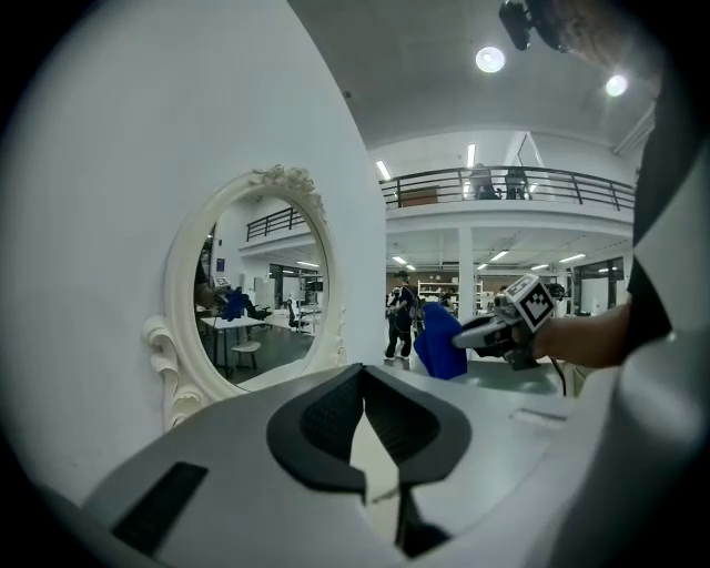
Work out how far the cloth at <438, 347> is from point <335, 275>. Give it in inches. Digits only. 18.2
Give an estimate of the distance between point <340, 185> and point <469, 334>. Give it in inches. Digits only. 29.1
Which is nearer to the camera, would you say: point <468, 277> or the cloth at <438, 347>? cloth at <438, 347>
I'd like the distance from the camera to point <340, 185>. Give it in inches. Digits only. 27.2
Report the depth value at point <500, 350>. Give it in inches. Digits only. 9.2
Estimate the real-world distance between point <302, 150> and point <500, 350>. Give it in inches. Digits only. 29.8
